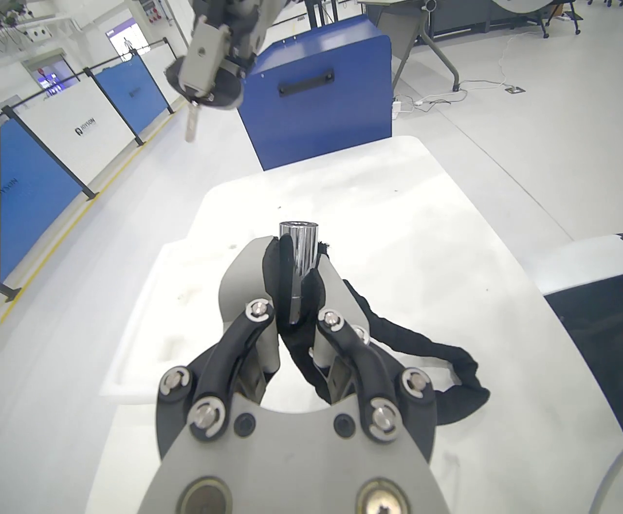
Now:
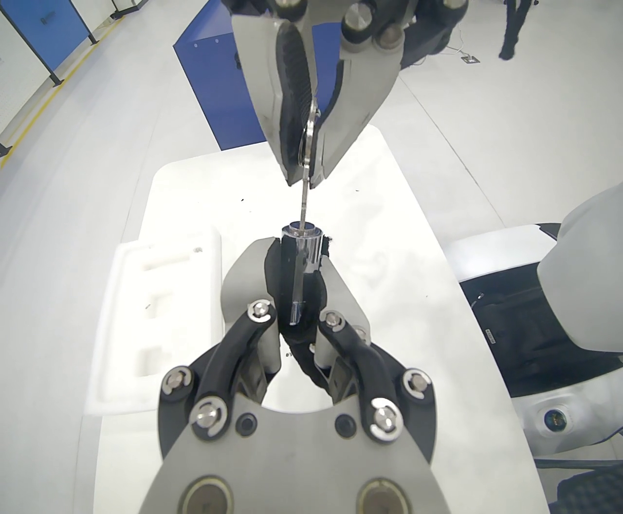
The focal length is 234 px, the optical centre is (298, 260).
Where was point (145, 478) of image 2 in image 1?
[144, 479]
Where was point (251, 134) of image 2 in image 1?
[293, 155]
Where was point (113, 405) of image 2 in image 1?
[128, 389]
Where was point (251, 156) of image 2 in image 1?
[290, 172]
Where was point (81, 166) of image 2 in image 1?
[152, 207]
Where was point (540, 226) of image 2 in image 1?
[620, 235]
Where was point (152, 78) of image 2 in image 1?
[216, 137]
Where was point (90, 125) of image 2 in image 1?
[163, 175]
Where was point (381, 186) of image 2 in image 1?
[422, 186]
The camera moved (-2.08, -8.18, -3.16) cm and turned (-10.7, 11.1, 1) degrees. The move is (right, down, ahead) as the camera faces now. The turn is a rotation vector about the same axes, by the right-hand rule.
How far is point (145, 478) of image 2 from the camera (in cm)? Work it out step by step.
In image 1: (144, 479)
Lens distortion: too large to triangulate
Estimated depth: about 29.4 cm
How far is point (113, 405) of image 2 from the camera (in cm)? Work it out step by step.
In image 1: (128, 389)
Lens distortion: too large to triangulate
Estimated depth: about 31.3 cm
